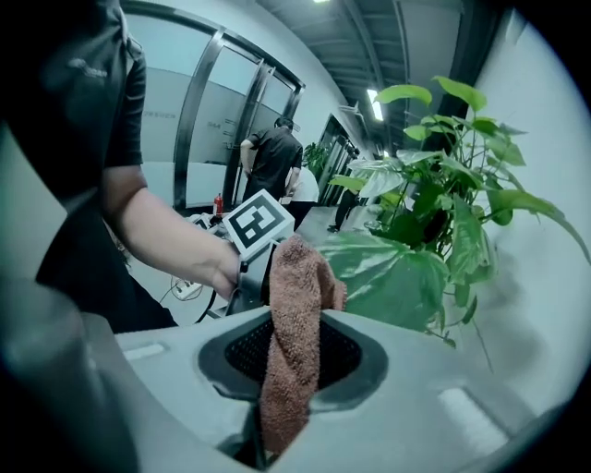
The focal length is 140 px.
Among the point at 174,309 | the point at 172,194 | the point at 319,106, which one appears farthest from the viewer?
the point at 319,106

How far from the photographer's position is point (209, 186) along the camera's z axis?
177.3 centimetres

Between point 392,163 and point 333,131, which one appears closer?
point 392,163

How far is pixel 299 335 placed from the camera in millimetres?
76

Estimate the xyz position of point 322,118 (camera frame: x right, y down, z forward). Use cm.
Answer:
(54.7, -253.9, 246.1)

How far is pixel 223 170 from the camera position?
1796 millimetres

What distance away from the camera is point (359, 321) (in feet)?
0.233

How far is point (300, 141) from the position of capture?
245.8 centimetres

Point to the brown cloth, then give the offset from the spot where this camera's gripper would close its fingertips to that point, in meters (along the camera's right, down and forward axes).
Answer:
(295,315), offset (0.006, -0.003, -0.026)

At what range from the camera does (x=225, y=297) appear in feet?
0.498

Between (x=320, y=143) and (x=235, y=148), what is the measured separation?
80.31 inches

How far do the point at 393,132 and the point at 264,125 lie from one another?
3.466m

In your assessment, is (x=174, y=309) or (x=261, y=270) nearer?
(x=261, y=270)

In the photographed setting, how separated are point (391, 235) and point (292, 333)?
16.32 inches

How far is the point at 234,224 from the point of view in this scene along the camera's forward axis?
0.144 meters

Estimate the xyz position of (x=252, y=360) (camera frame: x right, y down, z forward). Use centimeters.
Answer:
(-2.7, 7.6, 6.6)

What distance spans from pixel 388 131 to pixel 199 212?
4.857m

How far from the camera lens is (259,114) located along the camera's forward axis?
1.641 meters
